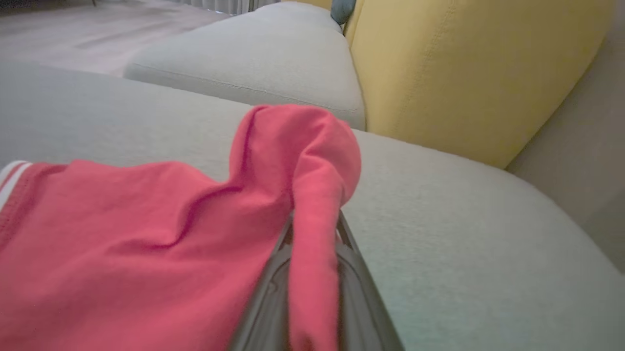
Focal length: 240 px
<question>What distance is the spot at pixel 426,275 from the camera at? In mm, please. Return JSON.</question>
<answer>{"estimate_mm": 185}</answer>
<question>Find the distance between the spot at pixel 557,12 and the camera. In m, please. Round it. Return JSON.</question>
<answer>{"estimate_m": 0.34}</answer>
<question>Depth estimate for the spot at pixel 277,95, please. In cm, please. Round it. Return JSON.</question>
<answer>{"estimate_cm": 51}</answer>
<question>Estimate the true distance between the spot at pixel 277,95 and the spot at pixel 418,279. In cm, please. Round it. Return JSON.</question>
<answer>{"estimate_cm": 46}</answer>
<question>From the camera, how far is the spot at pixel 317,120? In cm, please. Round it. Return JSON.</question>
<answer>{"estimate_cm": 10}</answer>
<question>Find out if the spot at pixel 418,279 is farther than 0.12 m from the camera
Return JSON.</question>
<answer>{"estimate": true}</answer>
